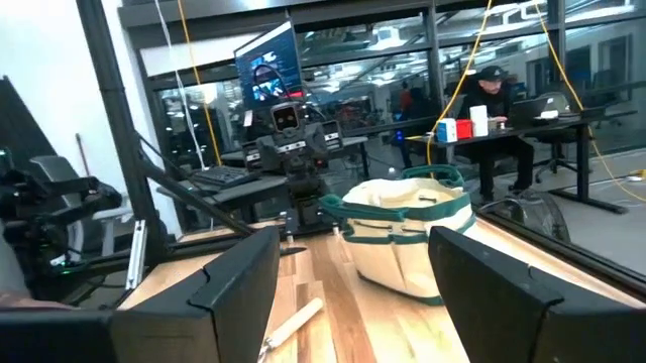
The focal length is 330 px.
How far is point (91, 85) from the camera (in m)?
3.295
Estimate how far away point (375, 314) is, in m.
0.442
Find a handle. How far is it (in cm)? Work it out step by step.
Location: (306, 313)
Opposite edges: (270, 344), (321, 299)
Size in the image = √((321 − 270)² + (344 − 299)²) = 68 px
Actual size ≈ 9.3 cm
Distance = focal length × actual size / size in the image = 330 × 9.3 / 68 = 45.1 cm
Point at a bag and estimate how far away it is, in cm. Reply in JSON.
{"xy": [391, 210], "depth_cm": 43.1}
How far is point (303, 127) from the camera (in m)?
0.609
